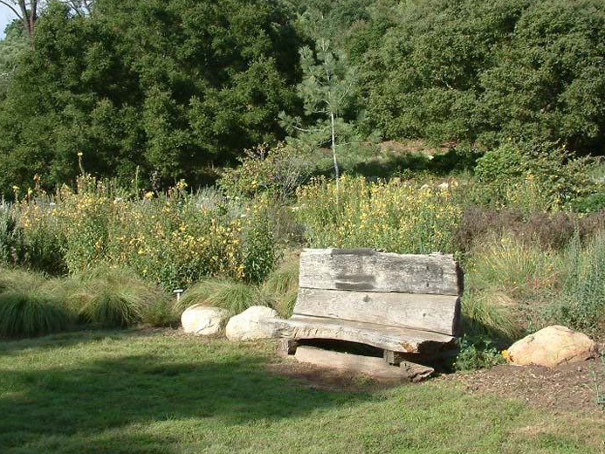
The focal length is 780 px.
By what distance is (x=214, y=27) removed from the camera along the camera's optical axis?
22.2m

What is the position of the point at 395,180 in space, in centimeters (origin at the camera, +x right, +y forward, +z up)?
(156, 1302, 78)

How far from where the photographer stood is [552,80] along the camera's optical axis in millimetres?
20291

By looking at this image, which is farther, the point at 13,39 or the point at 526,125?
the point at 13,39

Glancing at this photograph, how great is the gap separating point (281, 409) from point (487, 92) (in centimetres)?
1716

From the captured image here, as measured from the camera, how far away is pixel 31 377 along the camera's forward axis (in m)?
6.20

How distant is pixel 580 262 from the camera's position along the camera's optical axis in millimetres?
7366

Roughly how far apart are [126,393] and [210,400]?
664mm

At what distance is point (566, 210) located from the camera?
12.5 metres

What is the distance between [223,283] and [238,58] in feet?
49.4

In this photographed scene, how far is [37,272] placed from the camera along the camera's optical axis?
9647 millimetres

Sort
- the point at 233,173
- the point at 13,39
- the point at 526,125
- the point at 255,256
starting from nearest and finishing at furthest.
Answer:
the point at 255,256 < the point at 233,173 < the point at 526,125 < the point at 13,39

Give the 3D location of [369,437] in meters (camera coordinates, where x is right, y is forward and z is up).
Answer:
(0.41, 4.83, -1.30)

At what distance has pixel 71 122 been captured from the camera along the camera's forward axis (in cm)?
2123

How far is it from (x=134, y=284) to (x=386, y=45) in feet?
59.3

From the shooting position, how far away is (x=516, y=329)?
7.34m

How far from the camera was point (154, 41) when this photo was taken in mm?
22210

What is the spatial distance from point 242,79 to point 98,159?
4480 millimetres

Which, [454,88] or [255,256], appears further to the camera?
[454,88]

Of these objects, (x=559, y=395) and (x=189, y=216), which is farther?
(x=189, y=216)

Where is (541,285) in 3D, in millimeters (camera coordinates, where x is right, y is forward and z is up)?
(2421, 7888, -596)

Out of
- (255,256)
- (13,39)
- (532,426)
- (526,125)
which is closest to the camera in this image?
(532,426)

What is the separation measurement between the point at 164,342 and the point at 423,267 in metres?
2.65
